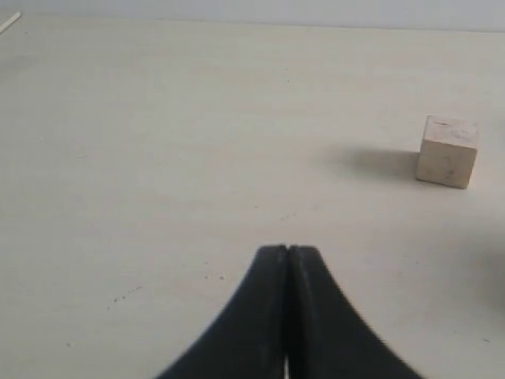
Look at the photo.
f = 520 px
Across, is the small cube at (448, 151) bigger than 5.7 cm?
Nope
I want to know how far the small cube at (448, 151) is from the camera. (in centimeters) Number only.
39.5
